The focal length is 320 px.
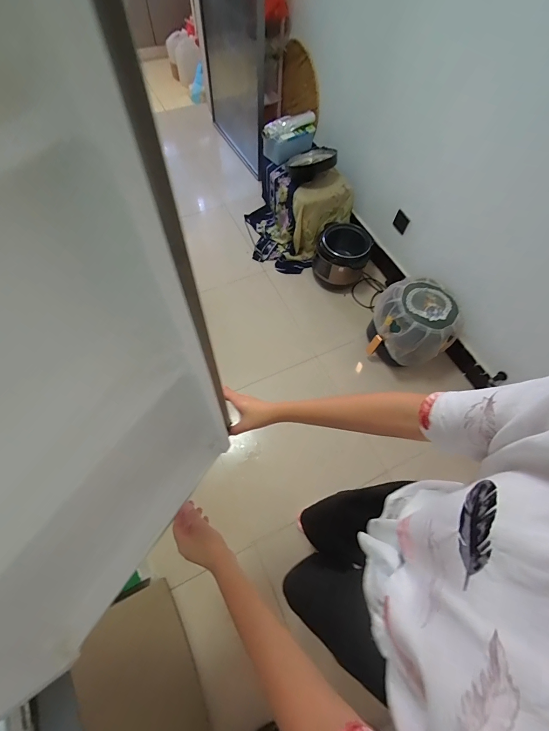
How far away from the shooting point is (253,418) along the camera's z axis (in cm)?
57.4

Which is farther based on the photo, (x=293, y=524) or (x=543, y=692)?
(x=293, y=524)

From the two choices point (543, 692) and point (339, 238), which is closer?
point (543, 692)

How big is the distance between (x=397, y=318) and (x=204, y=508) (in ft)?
3.51

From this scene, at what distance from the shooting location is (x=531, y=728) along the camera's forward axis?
0.564ft

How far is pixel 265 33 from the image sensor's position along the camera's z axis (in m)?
1.50

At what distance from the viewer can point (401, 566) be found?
1.156ft

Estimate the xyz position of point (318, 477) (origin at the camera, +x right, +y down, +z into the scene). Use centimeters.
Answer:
(17.8, 45.9, 130.6)

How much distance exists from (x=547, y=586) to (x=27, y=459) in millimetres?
592

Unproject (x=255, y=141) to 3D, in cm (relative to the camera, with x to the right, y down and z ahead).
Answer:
(-12.7, -147.2, 210.7)

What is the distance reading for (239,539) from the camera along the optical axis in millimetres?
1241

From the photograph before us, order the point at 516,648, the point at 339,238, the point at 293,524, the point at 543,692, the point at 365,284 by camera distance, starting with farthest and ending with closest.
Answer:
the point at 365,284 > the point at 339,238 > the point at 293,524 > the point at 516,648 > the point at 543,692

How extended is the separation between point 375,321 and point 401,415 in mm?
1050

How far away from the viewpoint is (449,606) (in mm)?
257

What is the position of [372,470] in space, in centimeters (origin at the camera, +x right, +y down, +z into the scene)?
(39.1, 41.9, 128.2)

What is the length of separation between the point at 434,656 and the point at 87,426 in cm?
52.1

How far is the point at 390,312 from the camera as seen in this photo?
1301 millimetres

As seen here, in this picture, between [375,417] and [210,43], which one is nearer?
[375,417]

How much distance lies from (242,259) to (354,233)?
23.39 inches

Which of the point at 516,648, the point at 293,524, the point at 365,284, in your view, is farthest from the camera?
the point at 365,284

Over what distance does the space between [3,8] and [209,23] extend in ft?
3.23

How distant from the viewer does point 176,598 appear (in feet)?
3.52

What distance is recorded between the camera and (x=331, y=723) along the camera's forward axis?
30.1cm
